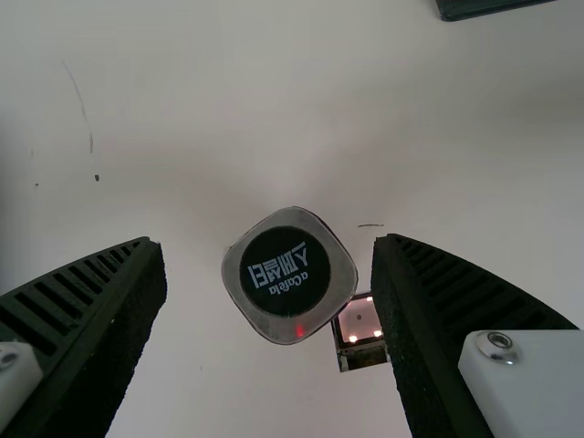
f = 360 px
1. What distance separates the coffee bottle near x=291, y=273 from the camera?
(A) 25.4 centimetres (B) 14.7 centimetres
(B) 14.7 centimetres
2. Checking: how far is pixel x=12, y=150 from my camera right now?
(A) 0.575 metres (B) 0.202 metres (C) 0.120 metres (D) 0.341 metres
(D) 0.341 metres
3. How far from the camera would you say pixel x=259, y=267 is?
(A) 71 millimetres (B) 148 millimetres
(B) 148 millimetres
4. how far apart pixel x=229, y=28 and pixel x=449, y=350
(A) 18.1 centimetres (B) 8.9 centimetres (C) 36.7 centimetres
(C) 36.7 centimetres
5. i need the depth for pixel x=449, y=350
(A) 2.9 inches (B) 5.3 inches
(A) 2.9 inches
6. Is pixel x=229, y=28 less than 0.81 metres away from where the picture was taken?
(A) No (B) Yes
(B) Yes
